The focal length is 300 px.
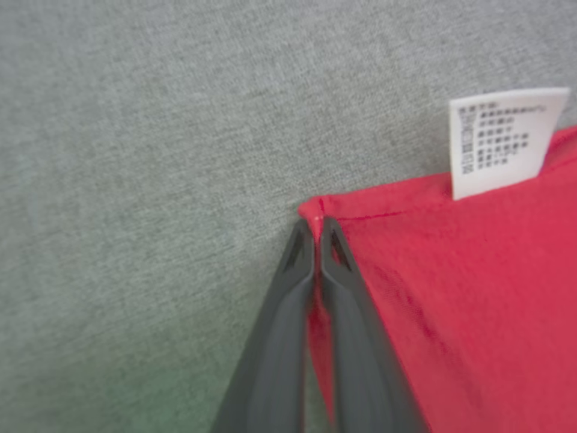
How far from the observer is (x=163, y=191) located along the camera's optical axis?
0.314 ft

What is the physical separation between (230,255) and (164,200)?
0.03 metres

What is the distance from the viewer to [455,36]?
9.4 centimetres

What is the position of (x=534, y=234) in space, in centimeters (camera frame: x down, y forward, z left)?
(0.6, 8.9, -8.3)

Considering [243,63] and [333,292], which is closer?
[333,292]

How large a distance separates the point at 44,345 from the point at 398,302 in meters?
0.11

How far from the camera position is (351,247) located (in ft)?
0.30

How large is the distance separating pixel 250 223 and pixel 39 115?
77 millimetres

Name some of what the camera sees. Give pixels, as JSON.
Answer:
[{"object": "white care label", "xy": [503, 141]}]

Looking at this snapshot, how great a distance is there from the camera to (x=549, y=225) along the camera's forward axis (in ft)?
0.29

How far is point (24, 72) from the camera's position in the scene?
102 mm

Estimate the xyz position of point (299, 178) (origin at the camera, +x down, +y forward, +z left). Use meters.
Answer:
(-0.012, 0.094, -0.003)

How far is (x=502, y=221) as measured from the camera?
3.56 inches

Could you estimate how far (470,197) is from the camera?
92 millimetres

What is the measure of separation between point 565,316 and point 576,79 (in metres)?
0.09

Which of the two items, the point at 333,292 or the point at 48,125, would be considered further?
the point at 48,125

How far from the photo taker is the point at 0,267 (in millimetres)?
97
